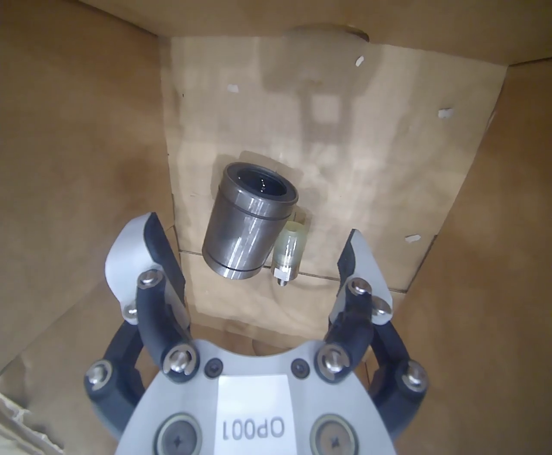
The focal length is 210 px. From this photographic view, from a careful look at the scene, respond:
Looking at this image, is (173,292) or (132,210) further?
(132,210)

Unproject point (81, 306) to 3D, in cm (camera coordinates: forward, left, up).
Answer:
(11.4, 10.6, -4.8)

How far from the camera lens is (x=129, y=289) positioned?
85mm

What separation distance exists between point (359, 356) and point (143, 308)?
0.08 m

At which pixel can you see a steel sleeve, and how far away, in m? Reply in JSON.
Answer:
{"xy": [249, 220], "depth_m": 0.122}

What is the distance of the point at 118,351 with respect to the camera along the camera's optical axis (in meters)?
0.07

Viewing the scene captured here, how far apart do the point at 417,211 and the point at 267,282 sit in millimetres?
144

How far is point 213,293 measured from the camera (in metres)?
0.23

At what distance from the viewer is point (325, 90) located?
127mm

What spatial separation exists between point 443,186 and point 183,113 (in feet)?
0.63

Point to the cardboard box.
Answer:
[86, 172]

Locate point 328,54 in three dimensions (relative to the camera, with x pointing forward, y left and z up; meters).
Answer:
(0.118, -0.040, 0.102)

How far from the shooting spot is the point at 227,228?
0.421ft

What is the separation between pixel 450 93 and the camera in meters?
0.11

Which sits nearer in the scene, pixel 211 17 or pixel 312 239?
pixel 211 17

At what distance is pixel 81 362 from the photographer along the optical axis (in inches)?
4.53

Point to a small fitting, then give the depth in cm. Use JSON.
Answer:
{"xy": [290, 251], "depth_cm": 16.7}

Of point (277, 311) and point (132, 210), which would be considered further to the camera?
point (277, 311)

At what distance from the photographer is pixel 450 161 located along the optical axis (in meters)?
0.13

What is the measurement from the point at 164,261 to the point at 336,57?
15.0 cm
